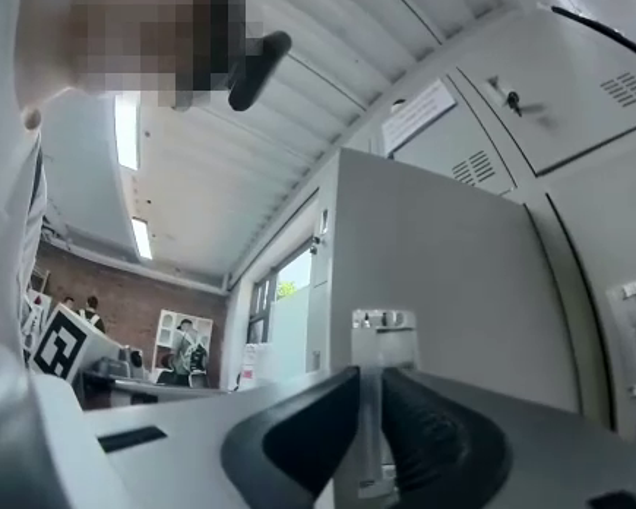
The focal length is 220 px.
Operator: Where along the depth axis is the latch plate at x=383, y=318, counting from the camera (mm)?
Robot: approx. 116 mm
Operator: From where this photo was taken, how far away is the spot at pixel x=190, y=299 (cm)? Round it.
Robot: approx. 434 cm
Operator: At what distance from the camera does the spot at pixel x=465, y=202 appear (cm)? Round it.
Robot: approx. 18 cm
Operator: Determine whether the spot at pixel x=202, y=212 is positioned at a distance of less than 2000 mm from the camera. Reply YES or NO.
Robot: NO
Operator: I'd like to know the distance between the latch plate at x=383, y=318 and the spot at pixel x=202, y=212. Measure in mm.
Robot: approx. 3244 mm
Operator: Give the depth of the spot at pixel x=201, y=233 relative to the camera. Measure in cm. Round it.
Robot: approx. 332 cm
